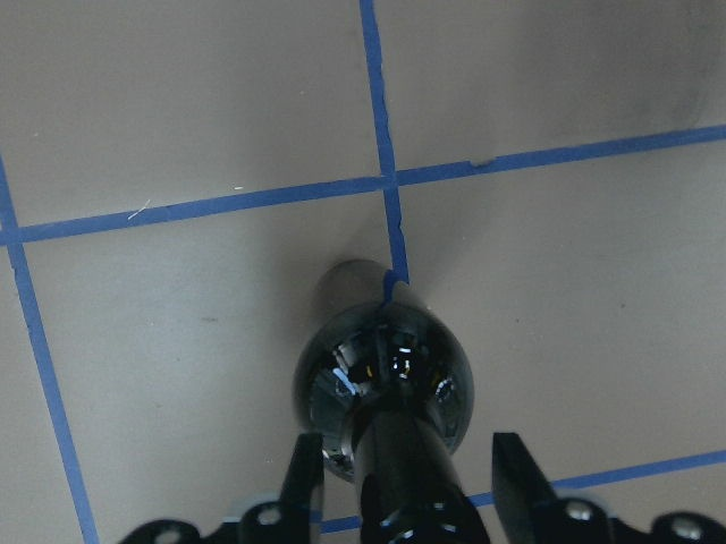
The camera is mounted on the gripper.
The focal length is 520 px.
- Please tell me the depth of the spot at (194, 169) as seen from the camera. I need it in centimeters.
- Around 33.4 cm
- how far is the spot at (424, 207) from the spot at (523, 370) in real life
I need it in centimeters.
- Around 13.7 cm
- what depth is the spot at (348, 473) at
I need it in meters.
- Around 0.189 m
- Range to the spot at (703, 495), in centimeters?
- Around 40.3 cm
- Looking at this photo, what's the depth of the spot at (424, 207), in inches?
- Around 13.7 in
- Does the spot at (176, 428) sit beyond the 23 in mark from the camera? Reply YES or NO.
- NO
